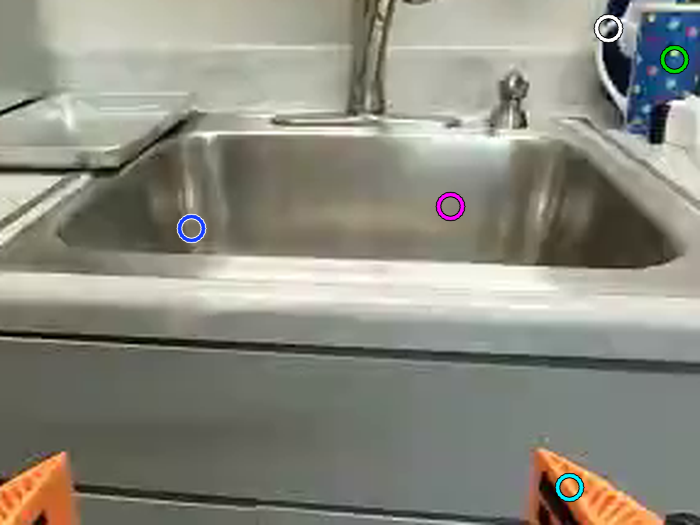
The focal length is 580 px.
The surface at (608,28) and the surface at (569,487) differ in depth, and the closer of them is the surface at (569,487).
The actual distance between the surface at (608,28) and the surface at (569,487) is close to 716 millimetres.
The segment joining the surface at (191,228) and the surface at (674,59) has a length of 591 millimetres.
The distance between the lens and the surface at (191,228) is 756 millimetres.
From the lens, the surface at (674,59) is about 695 millimetres away.
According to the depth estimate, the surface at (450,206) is 765 millimetres from the camera.
